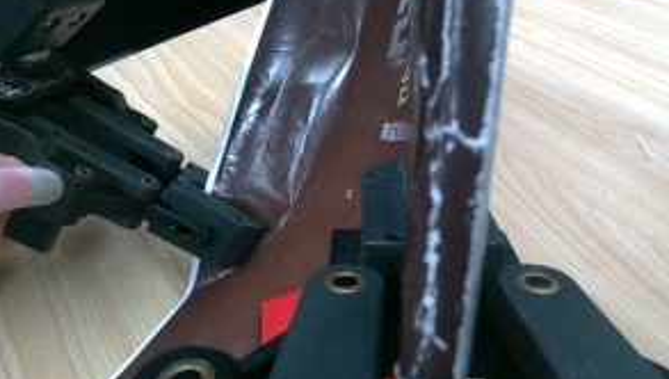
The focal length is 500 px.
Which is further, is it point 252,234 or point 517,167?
point 517,167

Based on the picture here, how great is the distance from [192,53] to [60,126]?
204 mm

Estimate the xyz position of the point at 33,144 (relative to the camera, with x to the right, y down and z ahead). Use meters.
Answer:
(-0.097, -0.015, 0.165)

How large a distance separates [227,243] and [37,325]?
0.344ft

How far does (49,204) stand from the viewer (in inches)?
6.72

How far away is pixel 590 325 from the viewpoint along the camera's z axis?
6.1 centimetres

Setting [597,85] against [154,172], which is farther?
[597,85]

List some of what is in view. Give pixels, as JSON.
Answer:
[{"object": "book", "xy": [343, 103]}]

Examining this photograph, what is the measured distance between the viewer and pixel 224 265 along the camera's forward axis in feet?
0.666

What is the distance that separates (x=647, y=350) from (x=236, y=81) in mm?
286

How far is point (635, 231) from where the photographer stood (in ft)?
0.721

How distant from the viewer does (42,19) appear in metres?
0.163

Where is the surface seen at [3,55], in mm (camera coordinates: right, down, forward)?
(-106, -43, 165)

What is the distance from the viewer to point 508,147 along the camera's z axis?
0.879 feet

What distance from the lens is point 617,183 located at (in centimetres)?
24.0

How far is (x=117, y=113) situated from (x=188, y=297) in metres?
0.086

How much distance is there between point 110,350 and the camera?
0.218 metres

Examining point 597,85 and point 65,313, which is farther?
point 597,85
